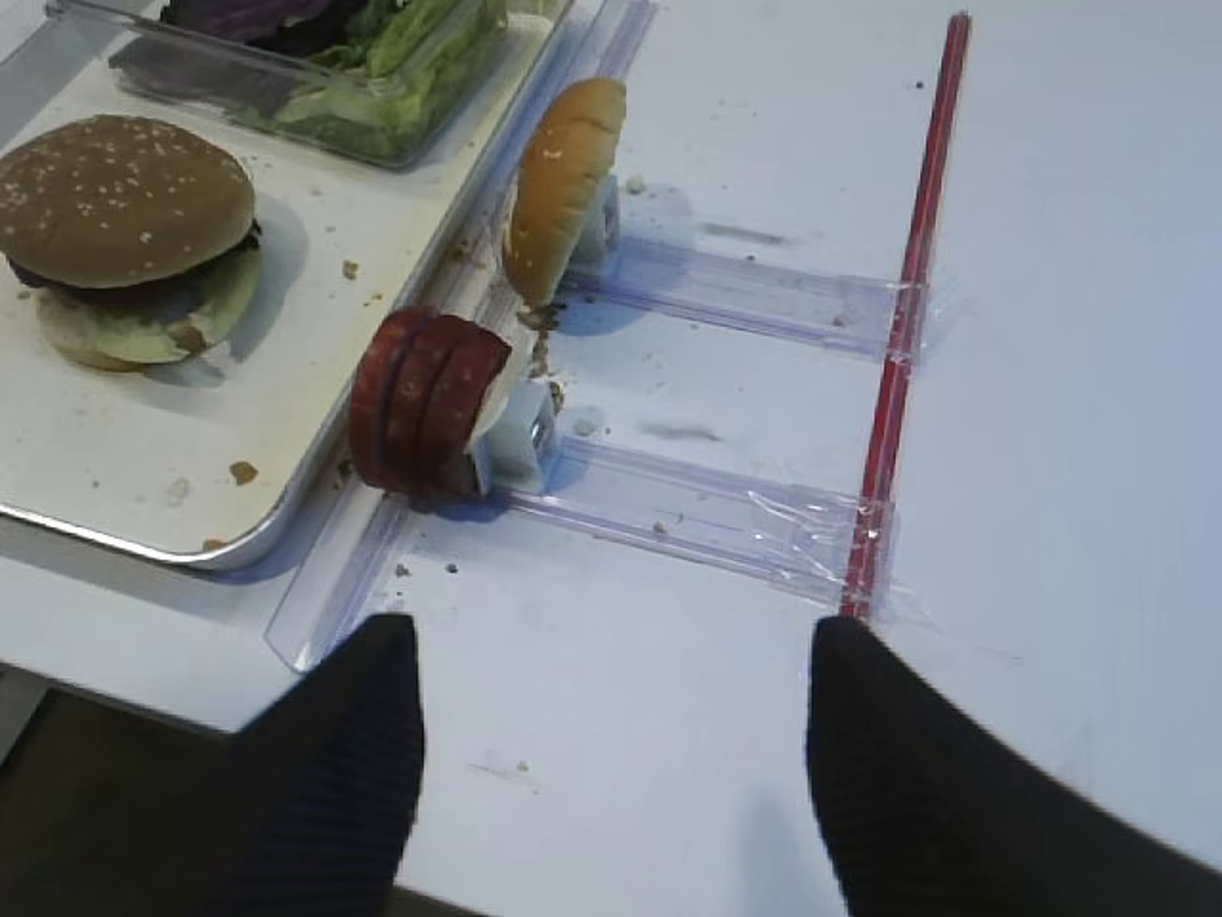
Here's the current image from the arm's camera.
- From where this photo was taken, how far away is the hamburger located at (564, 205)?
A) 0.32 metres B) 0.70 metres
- A
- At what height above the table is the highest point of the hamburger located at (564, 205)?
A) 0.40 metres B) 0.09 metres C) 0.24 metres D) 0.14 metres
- B
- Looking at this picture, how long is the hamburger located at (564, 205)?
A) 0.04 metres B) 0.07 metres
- B
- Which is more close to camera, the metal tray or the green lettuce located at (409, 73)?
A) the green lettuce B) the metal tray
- B
